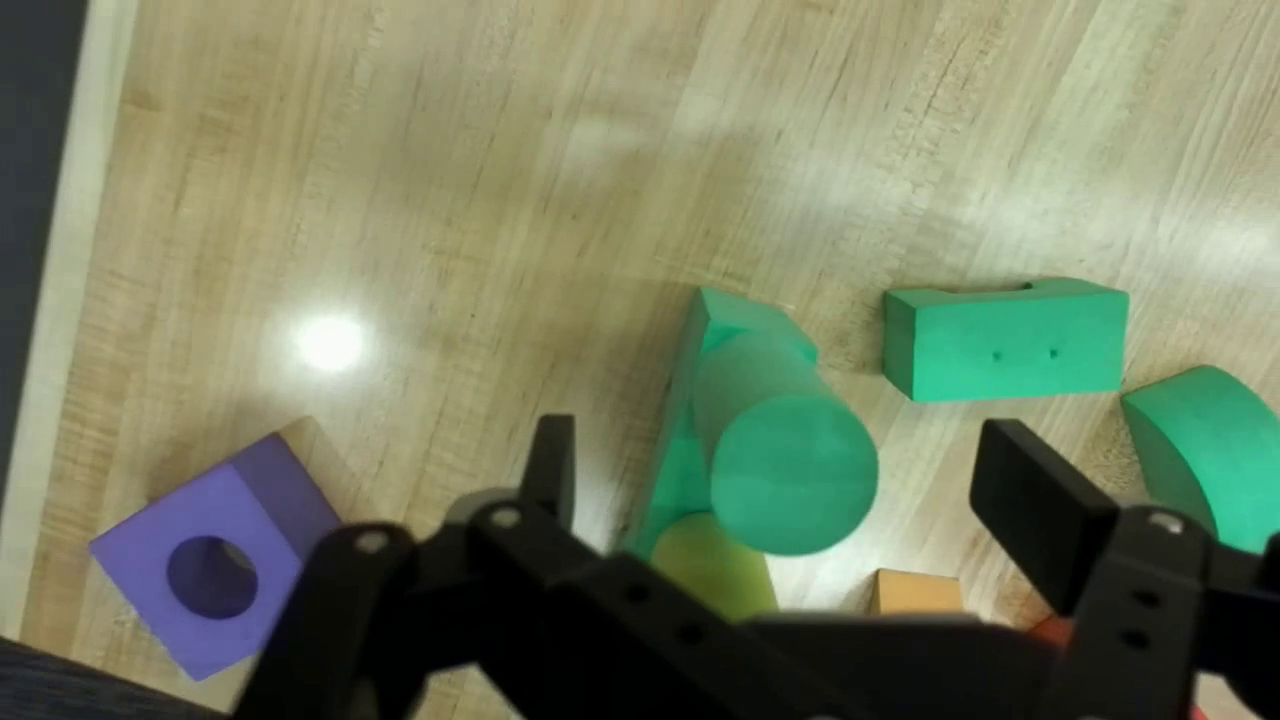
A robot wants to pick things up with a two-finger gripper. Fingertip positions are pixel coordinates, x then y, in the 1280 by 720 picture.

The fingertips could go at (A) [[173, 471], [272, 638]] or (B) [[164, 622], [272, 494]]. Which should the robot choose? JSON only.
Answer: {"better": "A", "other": "finger_hits_object"}

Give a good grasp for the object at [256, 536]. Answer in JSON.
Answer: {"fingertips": [[171, 464], [313, 608]]}

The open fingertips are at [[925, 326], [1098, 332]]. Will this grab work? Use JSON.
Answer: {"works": false, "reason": "finger_hits_object"}

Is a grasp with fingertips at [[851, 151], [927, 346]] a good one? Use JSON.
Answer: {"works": false, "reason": "finger_hits_object"}

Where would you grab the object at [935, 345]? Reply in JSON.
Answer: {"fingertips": [[981, 403], [986, 258]]}

